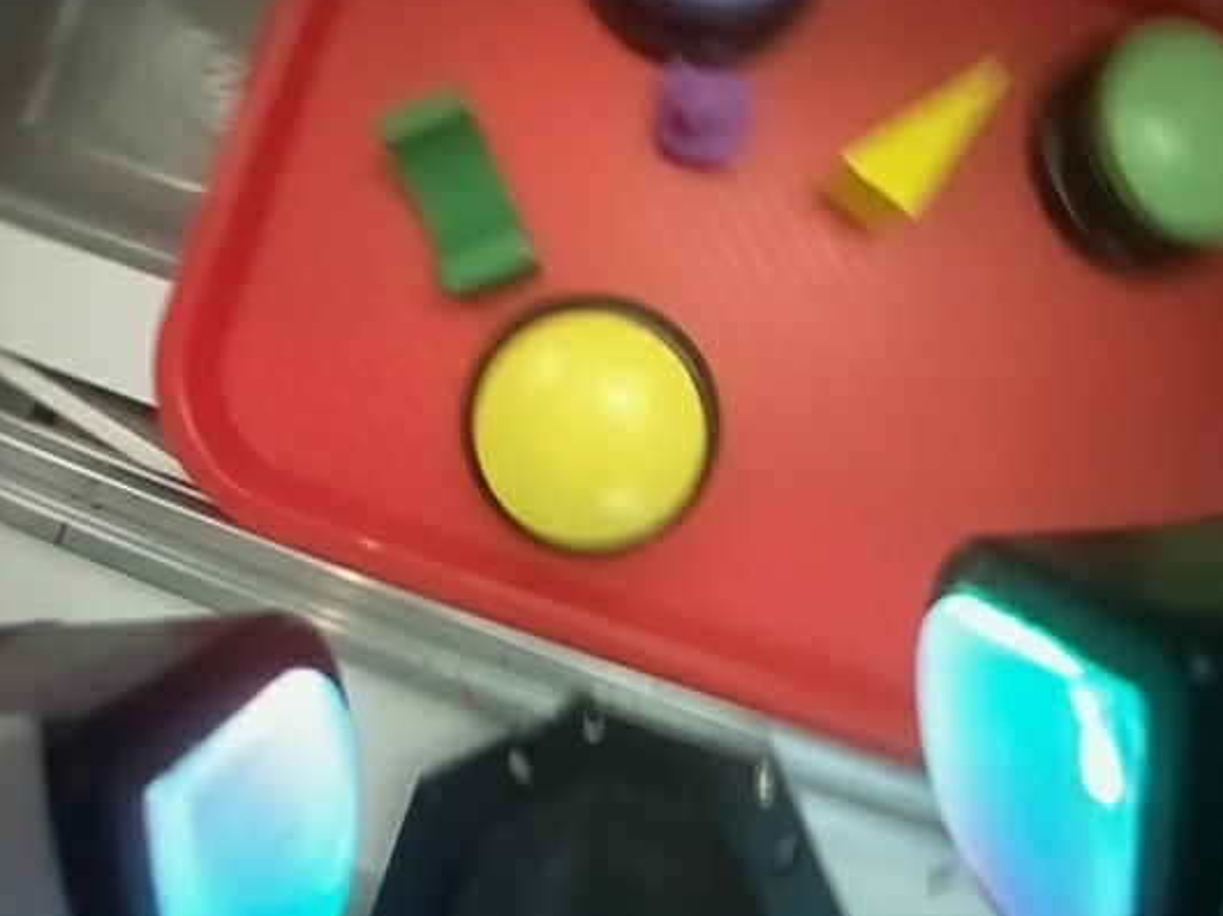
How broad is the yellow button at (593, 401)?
around 7 centimeters
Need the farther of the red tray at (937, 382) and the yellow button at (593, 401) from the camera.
the red tray
